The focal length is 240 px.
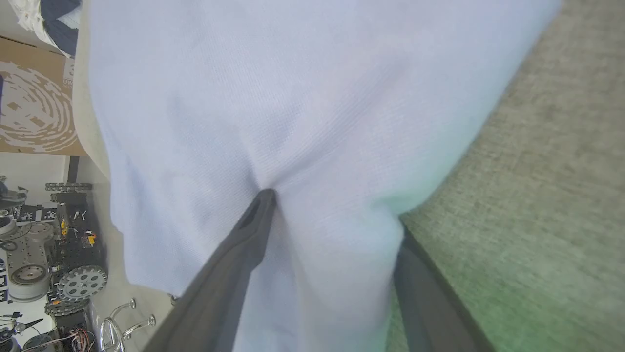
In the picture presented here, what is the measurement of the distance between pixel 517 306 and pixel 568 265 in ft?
0.061

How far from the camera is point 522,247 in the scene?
6.7 cm

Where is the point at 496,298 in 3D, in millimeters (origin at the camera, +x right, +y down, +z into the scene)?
(56, 38, 71)

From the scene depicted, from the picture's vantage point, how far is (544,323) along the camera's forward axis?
6.4cm

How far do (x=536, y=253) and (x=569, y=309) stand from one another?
1.6 cm

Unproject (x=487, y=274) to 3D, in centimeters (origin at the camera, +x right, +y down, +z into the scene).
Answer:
(5.4, 3.1, 7.3)

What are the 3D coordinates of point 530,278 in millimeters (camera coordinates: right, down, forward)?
(61, 30, 66)

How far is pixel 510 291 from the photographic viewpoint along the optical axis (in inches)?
2.72

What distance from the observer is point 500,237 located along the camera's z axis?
0.231 feet

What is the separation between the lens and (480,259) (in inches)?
2.92

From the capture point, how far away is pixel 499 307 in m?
0.071

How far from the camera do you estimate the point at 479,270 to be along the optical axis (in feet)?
0.243

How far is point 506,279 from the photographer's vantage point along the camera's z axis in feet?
0.229

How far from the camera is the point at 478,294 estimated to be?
75 mm
